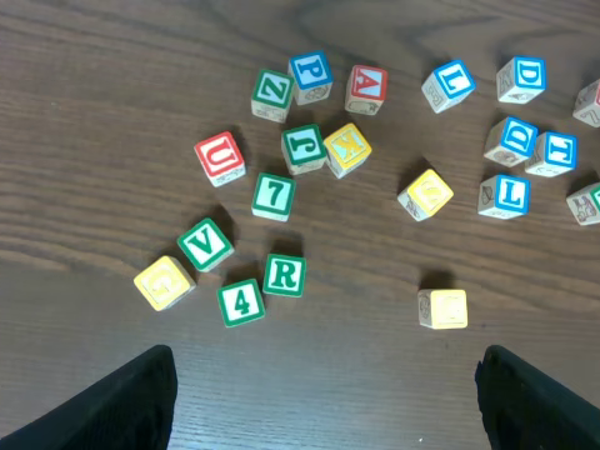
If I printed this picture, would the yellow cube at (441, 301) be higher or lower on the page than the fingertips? higher
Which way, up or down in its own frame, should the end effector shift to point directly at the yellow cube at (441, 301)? down
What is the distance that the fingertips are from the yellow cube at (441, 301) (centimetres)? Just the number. 25.0
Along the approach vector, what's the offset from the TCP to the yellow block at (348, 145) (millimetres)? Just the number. 256
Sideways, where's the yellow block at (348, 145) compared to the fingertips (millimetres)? 20 right
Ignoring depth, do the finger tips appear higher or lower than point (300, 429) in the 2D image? higher
